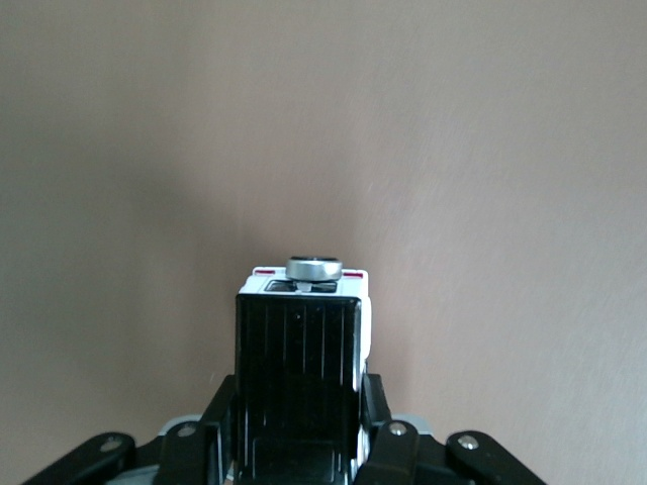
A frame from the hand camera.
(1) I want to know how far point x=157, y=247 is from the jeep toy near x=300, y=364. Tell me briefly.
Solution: Somewhere around 9.7 cm.
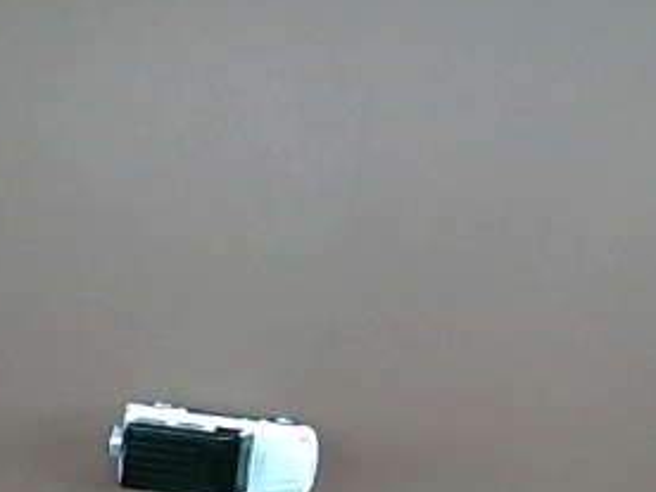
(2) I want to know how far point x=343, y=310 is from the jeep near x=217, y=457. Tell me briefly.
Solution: Somewhere around 12.8 cm.
